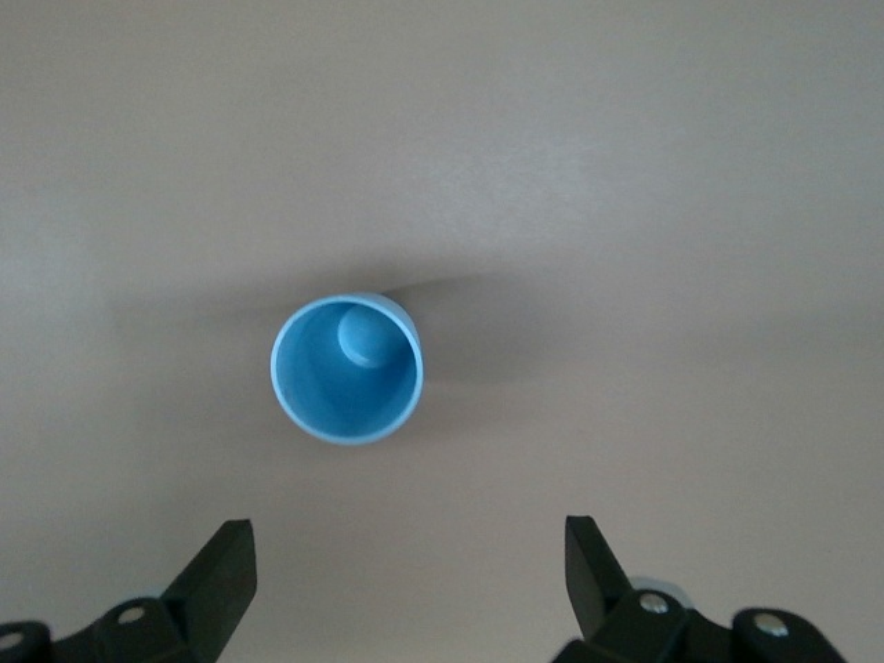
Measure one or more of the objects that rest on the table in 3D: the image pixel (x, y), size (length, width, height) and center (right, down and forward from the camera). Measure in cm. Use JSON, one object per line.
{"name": "blue plastic cup", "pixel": [347, 369], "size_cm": [7.7, 7.4, 10.3], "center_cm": [-5.0, 1.3, 32.7]}

